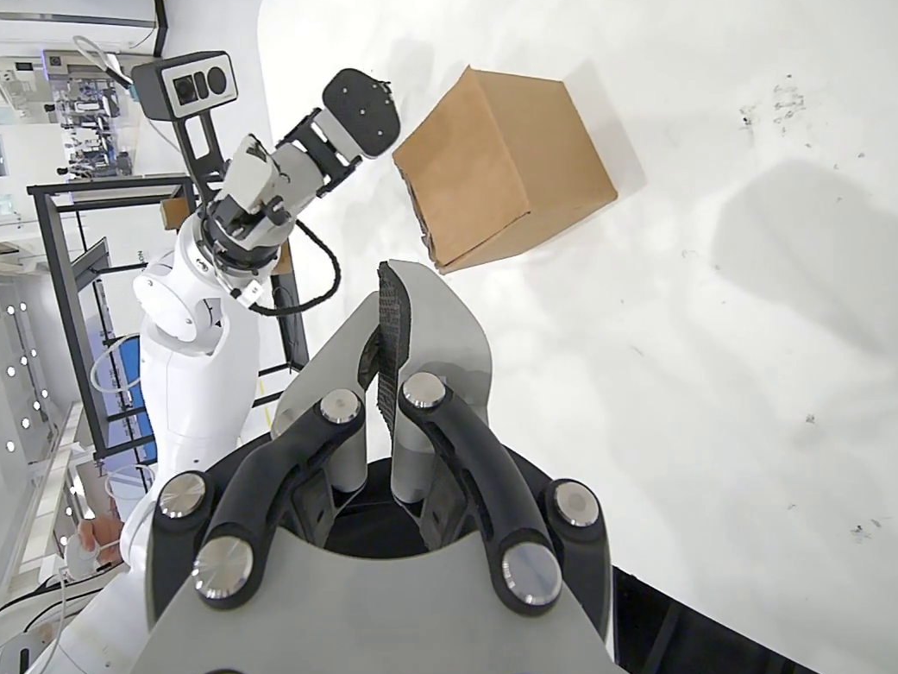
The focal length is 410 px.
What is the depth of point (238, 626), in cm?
5.1
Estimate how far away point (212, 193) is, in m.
0.320
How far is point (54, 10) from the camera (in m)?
3.402
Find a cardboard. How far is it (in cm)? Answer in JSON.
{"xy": [505, 166], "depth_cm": 19.6}
